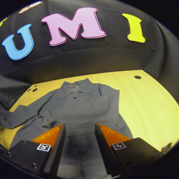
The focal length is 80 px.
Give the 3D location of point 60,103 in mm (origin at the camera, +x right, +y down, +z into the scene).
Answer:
(-149, 85, 390)

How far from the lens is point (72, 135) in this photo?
0.744 feet

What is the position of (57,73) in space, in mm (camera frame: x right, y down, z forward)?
(-253, -149, 591)

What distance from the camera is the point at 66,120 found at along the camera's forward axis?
287 millimetres

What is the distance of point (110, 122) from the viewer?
0.782ft

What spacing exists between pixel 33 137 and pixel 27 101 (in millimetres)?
339

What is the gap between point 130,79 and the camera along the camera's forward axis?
0.497m

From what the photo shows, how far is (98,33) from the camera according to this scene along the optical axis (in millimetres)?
360

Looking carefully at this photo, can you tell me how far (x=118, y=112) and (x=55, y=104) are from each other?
31.4cm

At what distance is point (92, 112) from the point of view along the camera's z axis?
0.309m

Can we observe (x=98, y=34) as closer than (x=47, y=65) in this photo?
Yes

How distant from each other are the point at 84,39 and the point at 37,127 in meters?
0.589

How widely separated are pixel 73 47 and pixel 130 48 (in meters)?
0.400

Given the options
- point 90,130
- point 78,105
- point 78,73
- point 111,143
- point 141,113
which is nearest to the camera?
point 111,143

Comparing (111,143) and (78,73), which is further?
(78,73)

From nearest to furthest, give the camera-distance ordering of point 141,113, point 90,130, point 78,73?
1. point 90,130
2. point 141,113
3. point 78,73

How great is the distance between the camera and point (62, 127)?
0.408 feet

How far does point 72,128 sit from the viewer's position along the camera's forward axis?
25.1cm

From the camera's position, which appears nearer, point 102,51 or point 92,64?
point 102,51

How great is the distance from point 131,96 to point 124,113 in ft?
0.388

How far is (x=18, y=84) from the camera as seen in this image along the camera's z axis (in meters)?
0.541

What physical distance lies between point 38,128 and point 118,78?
57.6 cm

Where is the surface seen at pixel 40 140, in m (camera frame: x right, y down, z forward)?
(-0.062, 0.079, 0.070)
